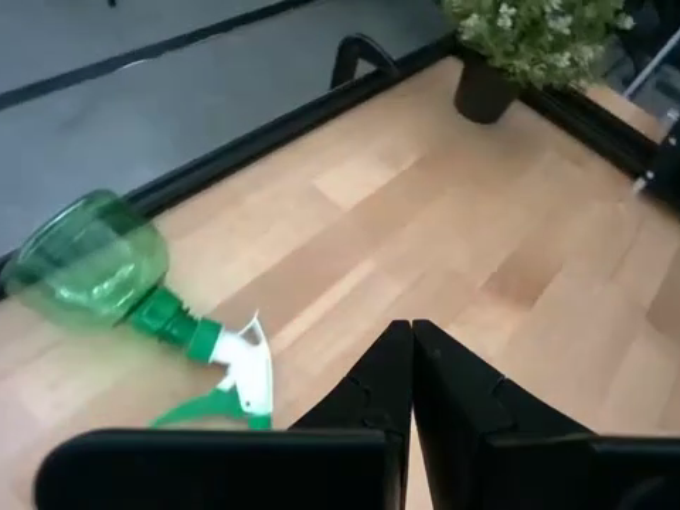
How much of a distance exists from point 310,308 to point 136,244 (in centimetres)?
14.2

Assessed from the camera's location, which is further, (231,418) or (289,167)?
(289,167)

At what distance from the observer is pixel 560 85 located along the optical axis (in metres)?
0.461

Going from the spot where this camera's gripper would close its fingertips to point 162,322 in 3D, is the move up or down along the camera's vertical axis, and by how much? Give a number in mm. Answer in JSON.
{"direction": "down", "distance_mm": 26}

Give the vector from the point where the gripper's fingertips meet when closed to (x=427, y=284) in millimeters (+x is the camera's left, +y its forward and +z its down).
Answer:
(-65, 312, 7)

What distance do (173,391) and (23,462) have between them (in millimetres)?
92

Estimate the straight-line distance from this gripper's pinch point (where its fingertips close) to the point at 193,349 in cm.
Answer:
24.8

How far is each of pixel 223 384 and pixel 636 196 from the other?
0.544 metres

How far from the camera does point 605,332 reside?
1.410 ft

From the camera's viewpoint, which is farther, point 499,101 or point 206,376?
point 499,101

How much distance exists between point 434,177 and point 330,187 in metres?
0.121

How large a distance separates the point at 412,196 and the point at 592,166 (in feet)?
0.904

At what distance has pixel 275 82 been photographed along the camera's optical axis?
196.0 centimetres

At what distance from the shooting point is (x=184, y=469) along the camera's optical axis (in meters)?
0.036

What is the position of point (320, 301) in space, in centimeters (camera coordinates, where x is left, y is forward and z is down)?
(1.6, 39.0, 3.9)

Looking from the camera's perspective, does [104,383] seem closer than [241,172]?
Yes

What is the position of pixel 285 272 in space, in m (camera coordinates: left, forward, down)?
(0.047, 0.399, 0.015)

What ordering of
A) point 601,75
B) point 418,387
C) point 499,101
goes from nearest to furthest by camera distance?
point 418,387
point 601,75
point 499,101

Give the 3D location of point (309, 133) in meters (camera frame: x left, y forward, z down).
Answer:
(0.033, 0.505, -0.132)

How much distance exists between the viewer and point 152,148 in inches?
63.54

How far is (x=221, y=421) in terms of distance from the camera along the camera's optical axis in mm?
321

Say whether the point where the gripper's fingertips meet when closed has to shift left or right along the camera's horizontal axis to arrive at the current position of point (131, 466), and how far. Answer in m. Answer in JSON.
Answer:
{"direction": "left", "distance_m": 0.032}

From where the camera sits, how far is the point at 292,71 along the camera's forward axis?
202.9 centimetres

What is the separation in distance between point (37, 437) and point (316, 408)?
0.313m

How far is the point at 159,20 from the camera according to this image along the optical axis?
6.710ft

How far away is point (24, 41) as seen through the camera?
1.801 m

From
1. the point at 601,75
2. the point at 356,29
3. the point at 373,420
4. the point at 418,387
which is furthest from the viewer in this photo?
the point at 356,29
